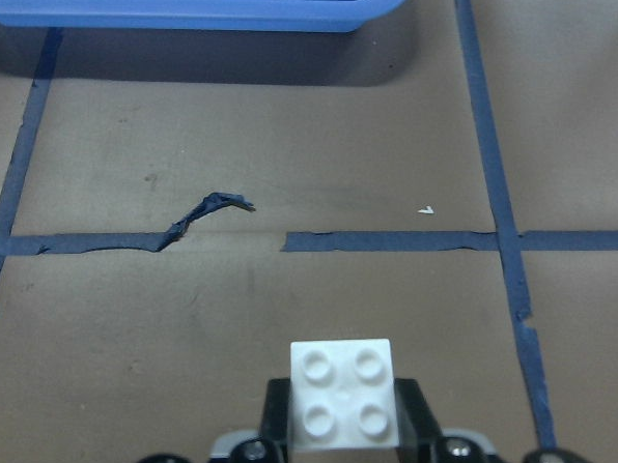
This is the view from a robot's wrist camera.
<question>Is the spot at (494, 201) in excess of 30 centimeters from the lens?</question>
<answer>no</answer>
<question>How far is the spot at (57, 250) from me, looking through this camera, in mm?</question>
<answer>225 millimeters</answer>
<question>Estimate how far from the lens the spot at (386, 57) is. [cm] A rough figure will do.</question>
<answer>27 centimeters</answer>
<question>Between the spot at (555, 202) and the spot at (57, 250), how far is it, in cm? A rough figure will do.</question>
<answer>24 centimeters</answer>
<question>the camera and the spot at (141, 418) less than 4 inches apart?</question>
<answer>no</answer>
